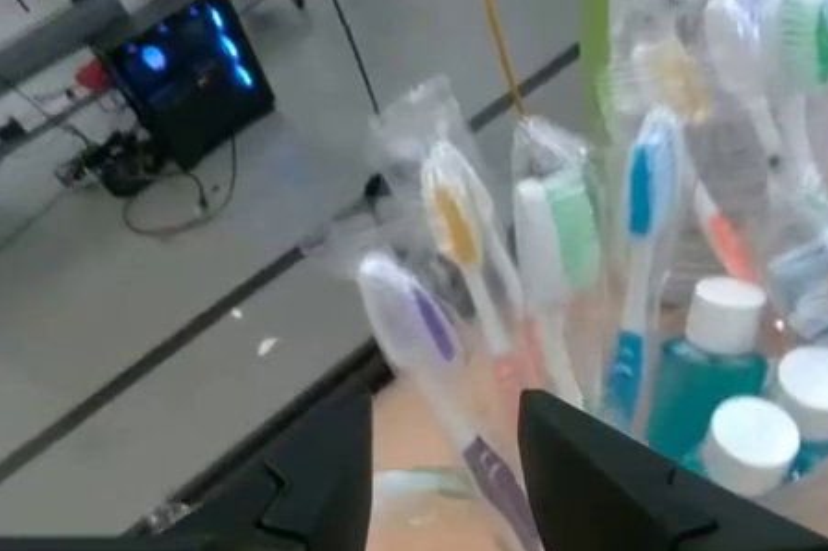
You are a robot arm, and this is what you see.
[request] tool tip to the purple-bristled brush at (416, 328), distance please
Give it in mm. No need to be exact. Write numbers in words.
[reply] twenty-one millimetres
